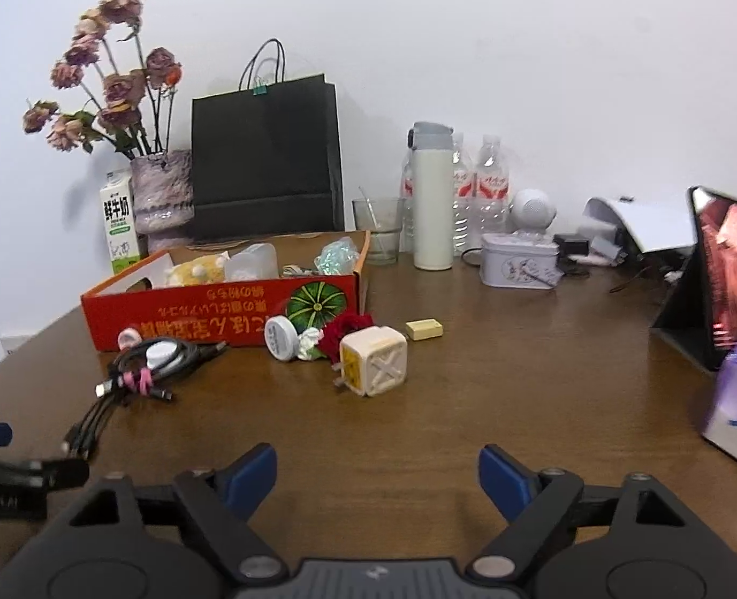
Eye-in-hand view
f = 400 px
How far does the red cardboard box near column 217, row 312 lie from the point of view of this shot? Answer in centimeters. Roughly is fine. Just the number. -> 36
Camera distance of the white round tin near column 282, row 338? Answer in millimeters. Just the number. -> 336
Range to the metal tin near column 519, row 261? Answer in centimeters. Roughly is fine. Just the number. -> 51
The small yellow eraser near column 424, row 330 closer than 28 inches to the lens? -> yes
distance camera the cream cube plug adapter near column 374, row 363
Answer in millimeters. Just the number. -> 281
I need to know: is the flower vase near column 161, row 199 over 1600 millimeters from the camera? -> no
